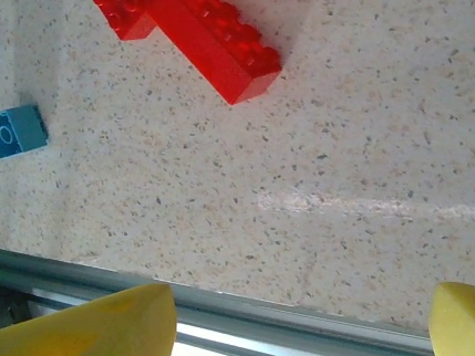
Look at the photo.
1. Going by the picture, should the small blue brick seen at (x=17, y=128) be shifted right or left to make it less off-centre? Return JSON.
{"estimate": "right"}
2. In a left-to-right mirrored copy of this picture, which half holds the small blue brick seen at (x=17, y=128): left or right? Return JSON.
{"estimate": "right"}
